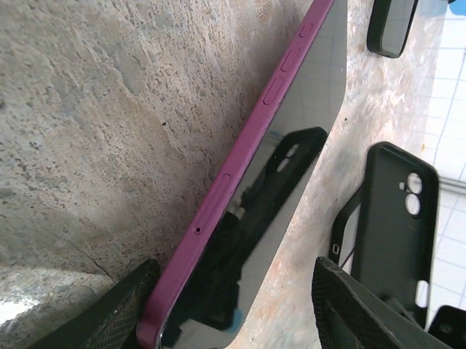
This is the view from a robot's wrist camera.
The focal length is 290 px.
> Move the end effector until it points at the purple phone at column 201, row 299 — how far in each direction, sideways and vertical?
0.011 meters to the left, 0.001 meters down
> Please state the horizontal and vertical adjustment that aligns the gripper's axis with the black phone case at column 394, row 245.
0.114 meters to the right, 0.064 meters down
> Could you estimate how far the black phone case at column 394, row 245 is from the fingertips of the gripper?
0.158 meters
